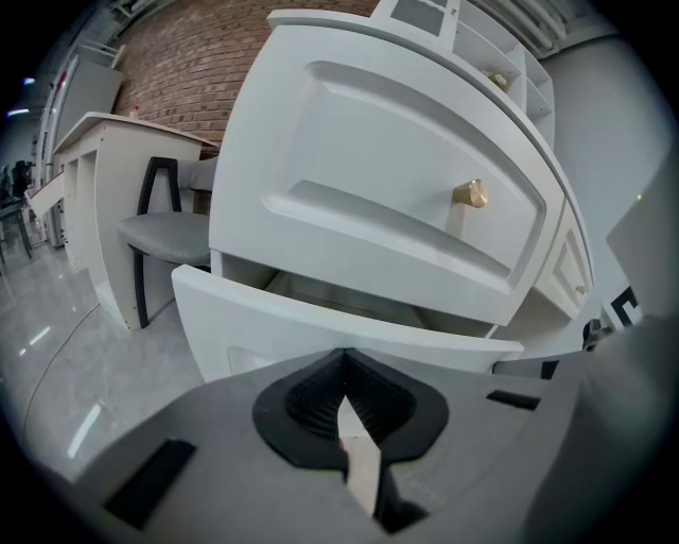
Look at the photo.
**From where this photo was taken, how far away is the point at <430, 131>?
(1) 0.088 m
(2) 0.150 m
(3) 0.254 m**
1

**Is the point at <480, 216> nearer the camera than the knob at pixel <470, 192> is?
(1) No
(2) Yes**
1

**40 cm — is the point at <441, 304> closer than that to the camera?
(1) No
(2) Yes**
2

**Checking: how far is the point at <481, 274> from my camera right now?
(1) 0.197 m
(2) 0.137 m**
2

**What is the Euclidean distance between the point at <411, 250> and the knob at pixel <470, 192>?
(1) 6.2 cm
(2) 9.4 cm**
1

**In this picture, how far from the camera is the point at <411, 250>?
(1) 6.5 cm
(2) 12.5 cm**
2

